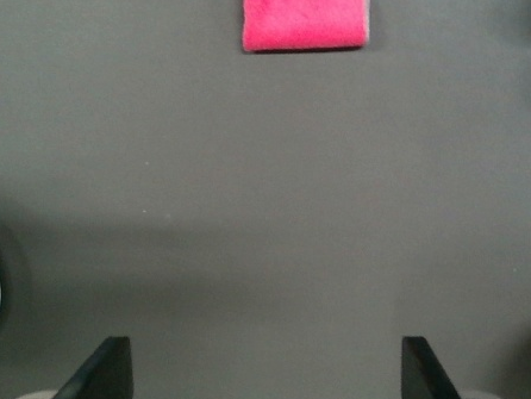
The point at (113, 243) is 0.000 m above the table.
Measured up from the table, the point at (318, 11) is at 0.017 m.
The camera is 0.481 m above the table.
